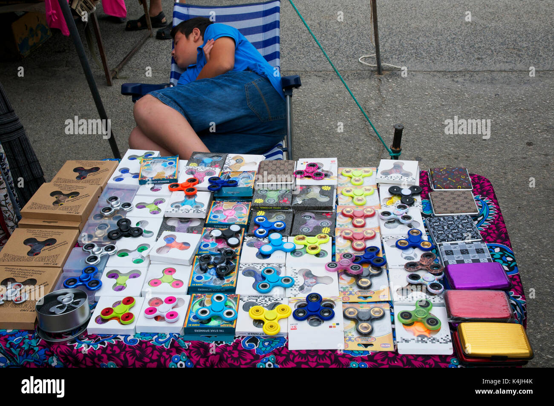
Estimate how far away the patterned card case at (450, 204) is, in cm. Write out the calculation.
Edge pixels: (430, 203), (475, 202)
True size ≈ 15.5 cm
Size in pixels = sqrt((475 - 430)^2 + (203 - 202)^2) = 45 px
Focal length ≈ 460 px
Depth = focal length * true size / size in pixels = 460 * 15.5 / 45 = 158.4 cm
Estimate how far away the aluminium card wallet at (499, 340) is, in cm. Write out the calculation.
Edge pixels: (459, 339), (529, 341)
True size ≈ 16.7 cm
Size in pixels = sqrt((529 - 459)^2 + (341 - 339)^2) = 70 px
Depth = focal length * true size / size in pixels = 460 * 16.7 / 70 = 109.7 cm
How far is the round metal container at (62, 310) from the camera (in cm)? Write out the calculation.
Edge pixels: (35, 310), (90, 310)
True size ≈ 14.5 cm
Size in pixels = 90 - 35 = 55 px
Depth = focal length * true size / size in pixels = 460 * 14.5 / 55 = 121.3 cm
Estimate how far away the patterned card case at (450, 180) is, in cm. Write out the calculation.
Edge pixels: (428, 178), (470, 178)
True size ≈ 15.5 cm
Size in pixels = 470 - 428 = 42 px
Depth = focal length * true size / size in pixels = 460 * 15.5 / 42 = 169.8 cm
